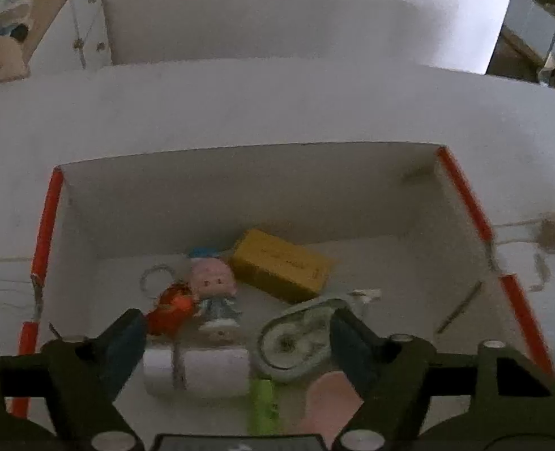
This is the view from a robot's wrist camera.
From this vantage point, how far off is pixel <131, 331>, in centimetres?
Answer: 13.0 centimetres
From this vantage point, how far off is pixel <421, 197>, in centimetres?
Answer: 33.2 centimetres
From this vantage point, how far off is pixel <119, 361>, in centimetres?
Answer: 11.7 centimetres
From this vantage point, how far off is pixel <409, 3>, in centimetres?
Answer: 112.4 centimetres
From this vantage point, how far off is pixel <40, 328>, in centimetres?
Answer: 19.0 centimetres
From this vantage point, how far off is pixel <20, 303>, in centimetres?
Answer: 29.7 centimetres
